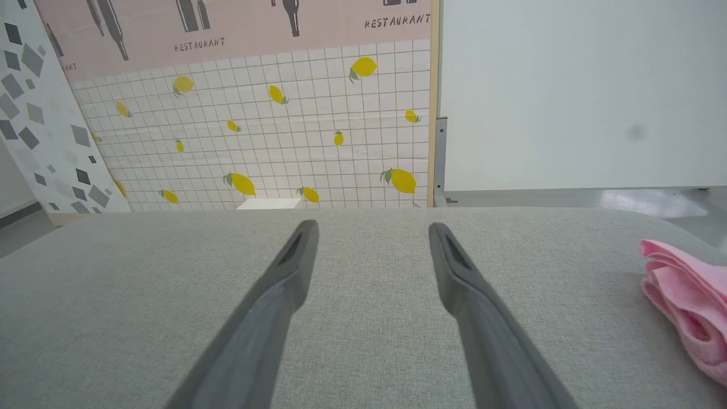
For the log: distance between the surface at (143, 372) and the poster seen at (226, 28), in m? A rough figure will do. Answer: About 0.90 m, straight-line.
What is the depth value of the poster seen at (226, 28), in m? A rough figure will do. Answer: 0.80 m or so.
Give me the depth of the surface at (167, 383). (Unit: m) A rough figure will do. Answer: 0.21 m from the camera.
